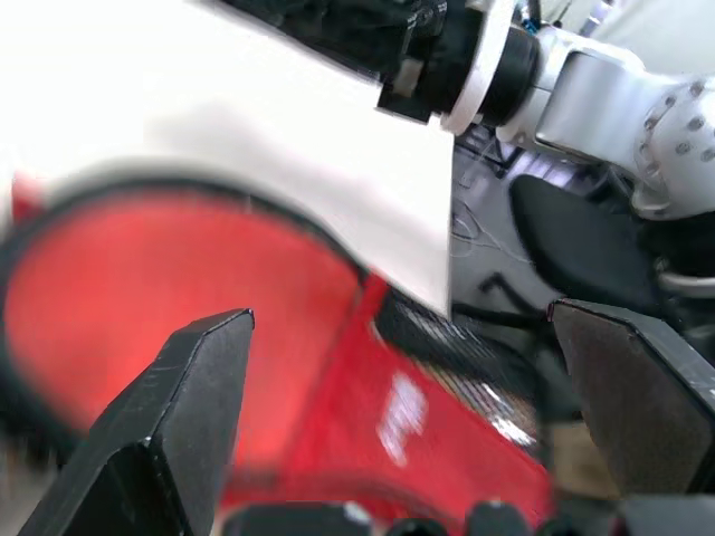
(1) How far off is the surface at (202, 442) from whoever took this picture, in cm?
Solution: 7.0 centimeters
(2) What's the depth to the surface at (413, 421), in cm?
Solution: 19.3 centimeters
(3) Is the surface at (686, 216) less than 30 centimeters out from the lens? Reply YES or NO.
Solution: YES
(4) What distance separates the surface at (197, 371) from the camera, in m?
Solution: 0.070 meters
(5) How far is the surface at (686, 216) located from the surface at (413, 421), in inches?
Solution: 6.7 inches
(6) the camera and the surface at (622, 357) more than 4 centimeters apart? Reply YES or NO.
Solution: YES
